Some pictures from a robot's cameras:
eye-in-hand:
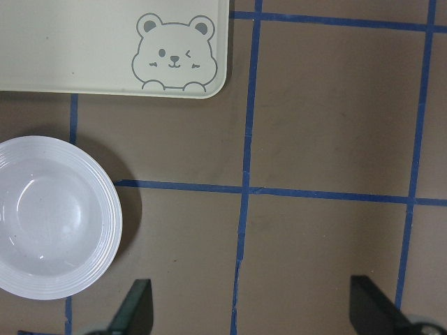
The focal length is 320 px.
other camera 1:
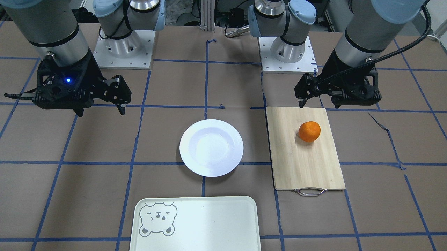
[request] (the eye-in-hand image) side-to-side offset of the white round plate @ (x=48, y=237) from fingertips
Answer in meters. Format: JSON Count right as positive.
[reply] {"right_m": -0.263}
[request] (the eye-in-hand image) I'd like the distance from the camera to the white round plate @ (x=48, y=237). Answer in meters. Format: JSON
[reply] {"estimate_m": 0.456}
